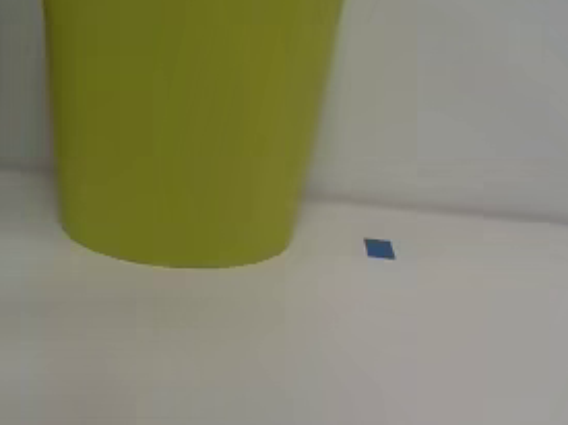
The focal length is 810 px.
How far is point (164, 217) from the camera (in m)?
0.48
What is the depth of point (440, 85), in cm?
62.8
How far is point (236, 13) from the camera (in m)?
0.43
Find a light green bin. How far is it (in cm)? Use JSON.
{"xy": [191, 29], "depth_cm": 43.2}
